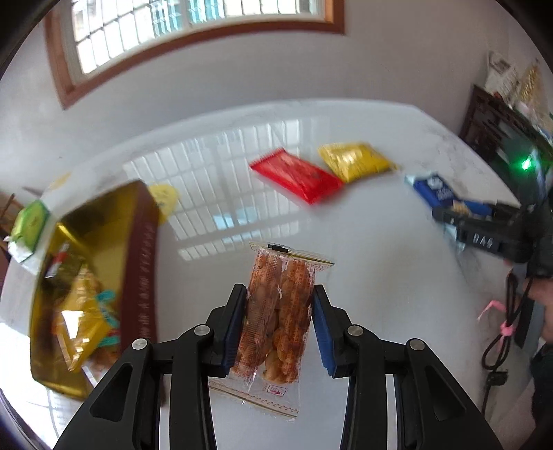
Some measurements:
How far would I have to move to get from the surface at (374, 122) to the surface at (399, 353) in a straight line?
A: 32.7 inches
B: 18.0 inches
B
I'd like the distance from the camera to the surface at (225, 334).
A: 5.0 inches
B: 1.7 inches
C: 8.6 inches
D: 3.0 inches
D
depth from camera for the surface at (272, 163)
A: 10.3 inches
B: 5.2 inches
C: 2.6 inches
D: 1.3 inches
A
